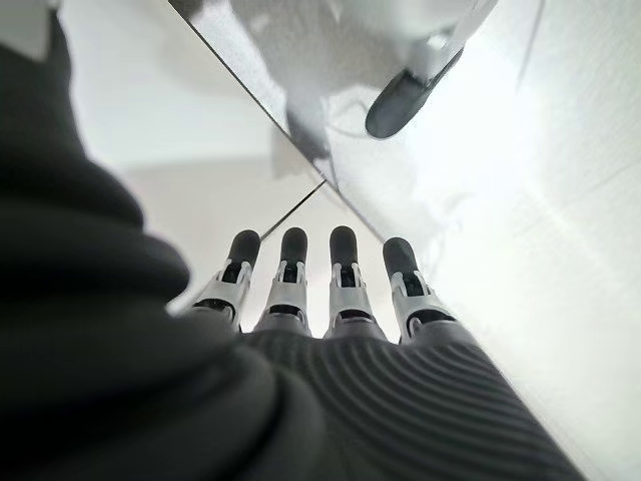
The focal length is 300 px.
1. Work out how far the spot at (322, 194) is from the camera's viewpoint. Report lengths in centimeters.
42.8 centimeters
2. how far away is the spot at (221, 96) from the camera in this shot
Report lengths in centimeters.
39.9 centimeters
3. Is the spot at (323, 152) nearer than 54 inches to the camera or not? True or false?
true
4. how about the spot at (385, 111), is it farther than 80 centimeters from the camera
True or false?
false
